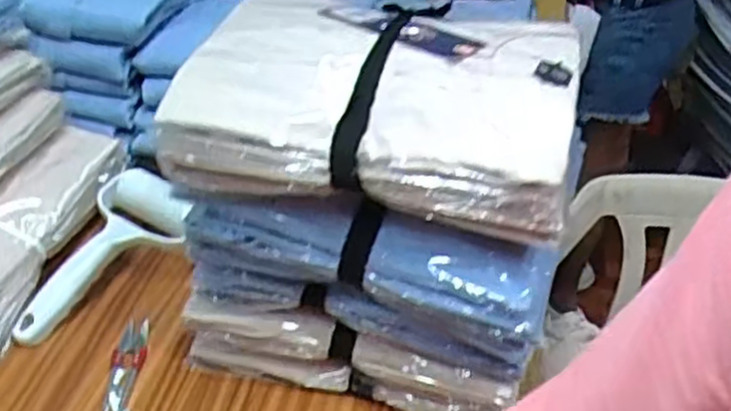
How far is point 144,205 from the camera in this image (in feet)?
2.32

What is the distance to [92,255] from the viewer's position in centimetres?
65.4

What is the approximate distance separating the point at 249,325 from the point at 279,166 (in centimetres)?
16.3

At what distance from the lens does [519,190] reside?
1.383ft

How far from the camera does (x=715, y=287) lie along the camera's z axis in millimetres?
233

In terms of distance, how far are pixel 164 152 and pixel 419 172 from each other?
162 millimetres

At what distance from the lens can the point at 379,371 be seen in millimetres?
560

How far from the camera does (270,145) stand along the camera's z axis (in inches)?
17.98

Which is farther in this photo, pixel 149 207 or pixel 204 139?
pixel 149 207

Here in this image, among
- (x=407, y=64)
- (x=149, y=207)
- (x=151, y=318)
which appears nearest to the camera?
(x=407, y=64)

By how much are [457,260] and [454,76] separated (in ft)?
0.39

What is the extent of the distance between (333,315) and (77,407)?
21.9 centimetres

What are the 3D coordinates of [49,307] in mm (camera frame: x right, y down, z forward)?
(-261, 84, 625)

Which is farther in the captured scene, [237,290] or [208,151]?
[237,290]

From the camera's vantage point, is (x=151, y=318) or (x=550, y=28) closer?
(x=550, y=28)

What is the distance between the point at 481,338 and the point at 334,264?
0.11 m

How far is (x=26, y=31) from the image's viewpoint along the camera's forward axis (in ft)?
2.26

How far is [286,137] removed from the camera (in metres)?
0.46

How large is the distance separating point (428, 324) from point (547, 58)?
0.657 ft

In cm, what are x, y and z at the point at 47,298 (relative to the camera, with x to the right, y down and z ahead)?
(-26.3, 7.7, 62.8)

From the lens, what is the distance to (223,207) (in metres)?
0.51

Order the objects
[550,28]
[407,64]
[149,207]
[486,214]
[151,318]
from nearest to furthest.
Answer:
[486,214], [407,64], [550,28], [151,318], [149,207]

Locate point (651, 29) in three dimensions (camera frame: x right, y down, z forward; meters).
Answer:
(0.501, -0.308, 1.280)
